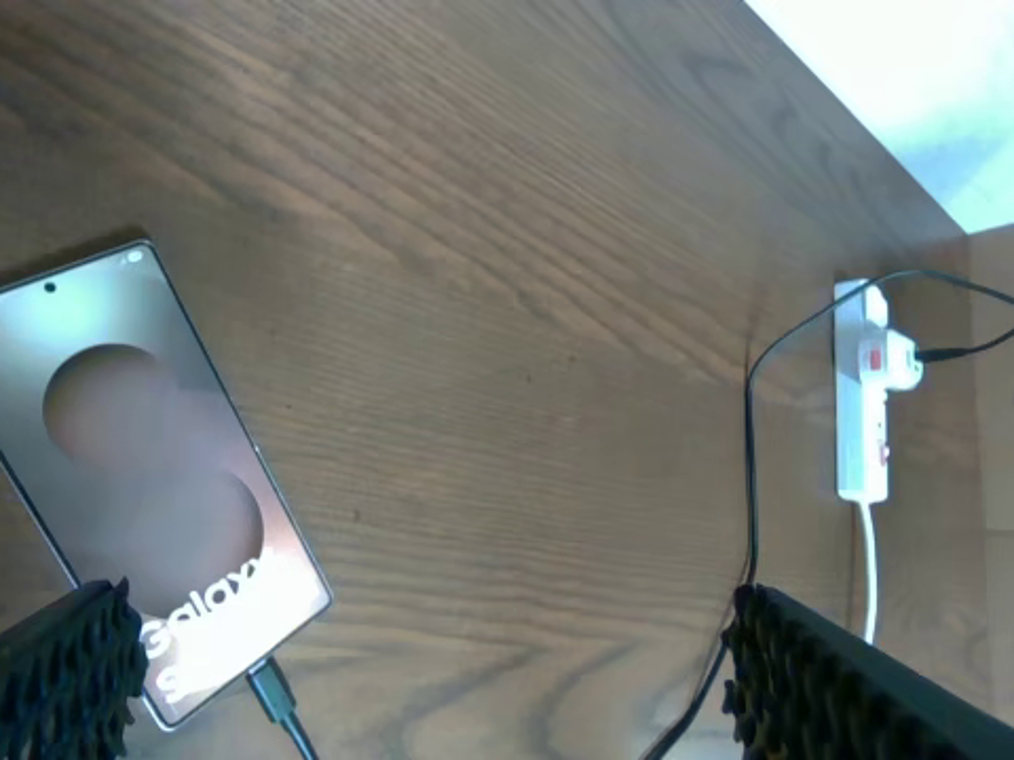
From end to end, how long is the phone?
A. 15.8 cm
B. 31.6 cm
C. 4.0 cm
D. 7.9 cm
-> A
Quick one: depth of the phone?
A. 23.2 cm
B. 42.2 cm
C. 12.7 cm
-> A
